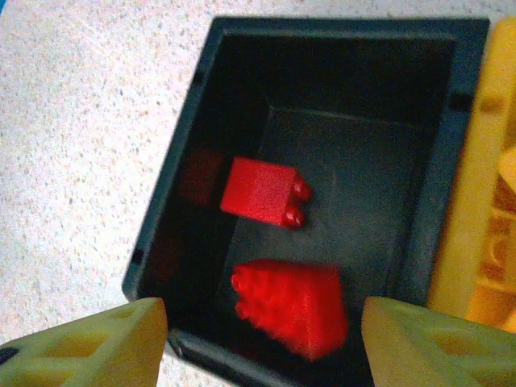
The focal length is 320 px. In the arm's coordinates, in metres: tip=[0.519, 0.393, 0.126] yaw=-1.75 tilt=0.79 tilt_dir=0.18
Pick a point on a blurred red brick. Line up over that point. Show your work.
Blurred red brick: pixel (294, 306)
Going straight down, the gripper lands at: (300, 304)
Error right in the picture ≈ -0.003 m
Error up in the picture ≈ -0.002 m
Picture right, in the arm's axes = (cos(yaw), sin(yaw)) = (cos(-1.75), sin(-1.75)) = (-0.178, -0.984)
Picture up, in the arm's axes = (-sin(yaw), cos(yaw)) = (0.984, -0.178)
Move = error right × picture right + error up × picture up = -0.003 × (-0.178, -0.984) + (-0.002) × (0.984, -0.178) = (-0.001, 0.003) m
New position = tip + move = (0.519, 0.393) + (-0.001, 0.003) = (0.518, 0.396) m
Distance to move = √((-0.001)² + 0.003²) = 0.003 m
Lined up already (within 0.02 m)? 0.003 < 0.02, so yes
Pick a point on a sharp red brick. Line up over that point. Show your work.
Sharp red brick: pixel (262, 192)
Going straight down, the gripper lands at: (300, 304)
Error right in the picture ≈ -0.024 m
Error up in the picture ≈ 0.058 m
Picture right, in the arm's axes = (cos(yaw), sin(yaw)) = (cos(-1.75), sin(-1.75)) = (-0.178, -0.984)
Picture up, in the arm's axes = (-sin(yaw), cos(yaw)) = (0.984, -0.178)
Move = error right × picture right + error up × picture up = -0.024 × (-0.178, -0.984) + 0.058 × (0.984, -0.178) = (0.061, 0.013) m
New position = tip + move = (0.519, 0.393) + (0.061, 0.013) = (0.580, 0.406) m
Distance to move = √(0.061² + 0.013²) = 0.062 m
Lined up already (within 0.02 m)? 0.062 ≥ 0.02, so no
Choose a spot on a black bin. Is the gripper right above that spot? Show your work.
Black bin: pixel (338, 26)
Going straight down, the gripper lands at: (300, 304)
Error right in the picture ≈ 0.027 m
Error up in the picture ≈ 0.115 m
Picture right, in the arm's axes = (cos(yaw), sin(yaw)) = (cos(-1.75), sin(-1.75)) = (-0.178, -0.984)
Picture up, in the arm's axes = (-sin(yaw), cos(yaw)) = (0.984, -0.178)
Move = error right × picture right + error up × picture up = 0.027 × (-0.178, -0.984) + 0.115 × (0.984, -0.178) = (0.108, -0.047) m
New position = tip + move = (0.519, 0.393) + (0.108, -0.047) = (0.627, 0.346) m
Distance to move = √(0.108² + (-0.047)²) = 0.118 m
Lined up (within 0.02 m)? 0.118 ≥ 0.02, so no
